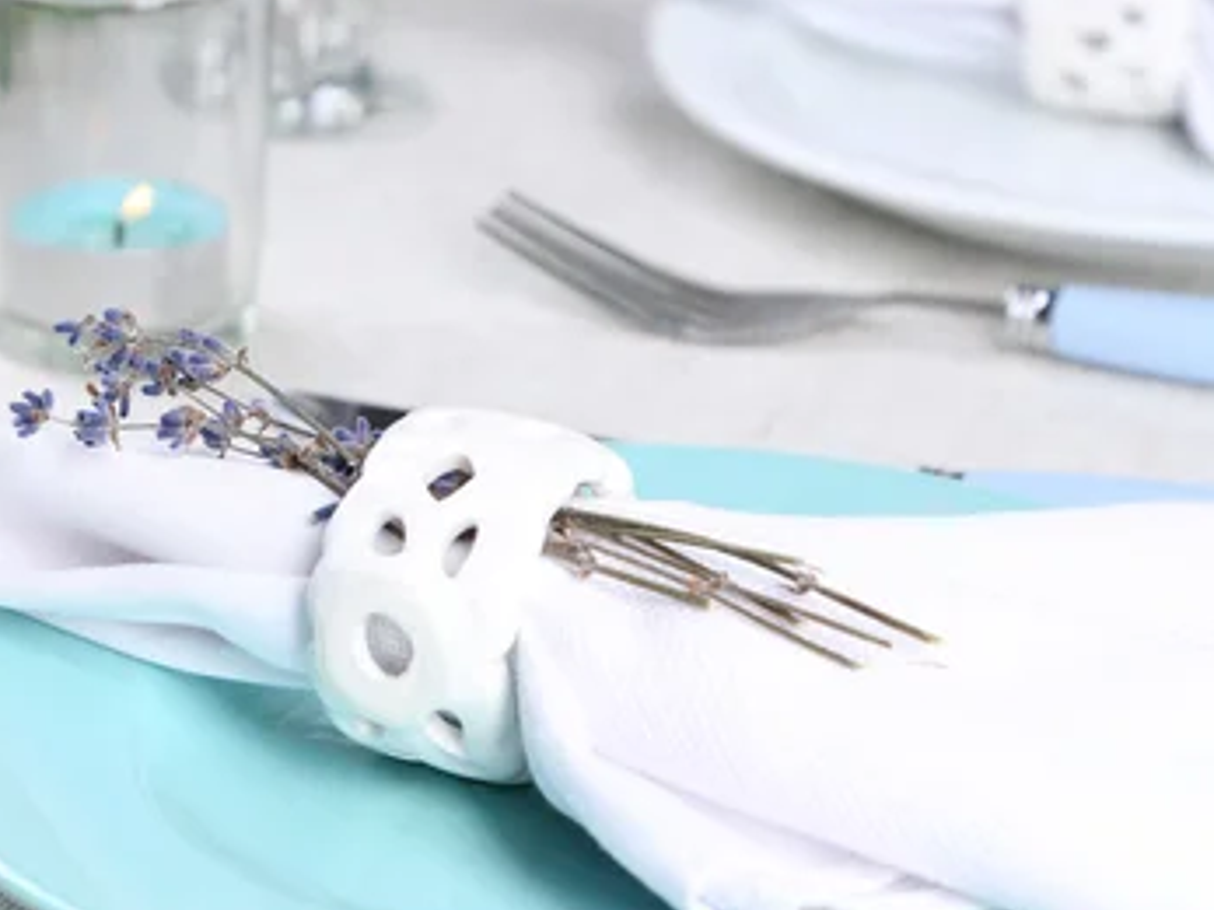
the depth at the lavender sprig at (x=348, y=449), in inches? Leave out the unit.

28.9

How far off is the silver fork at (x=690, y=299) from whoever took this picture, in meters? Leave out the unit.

0.953

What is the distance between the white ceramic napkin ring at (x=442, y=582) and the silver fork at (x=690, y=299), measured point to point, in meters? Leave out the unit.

0.261

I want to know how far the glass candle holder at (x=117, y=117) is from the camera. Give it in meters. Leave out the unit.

0.948

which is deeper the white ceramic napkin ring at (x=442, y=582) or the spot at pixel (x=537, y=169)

spot at pixel (x=537, y=169)

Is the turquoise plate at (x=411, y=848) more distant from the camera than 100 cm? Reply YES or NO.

NO.

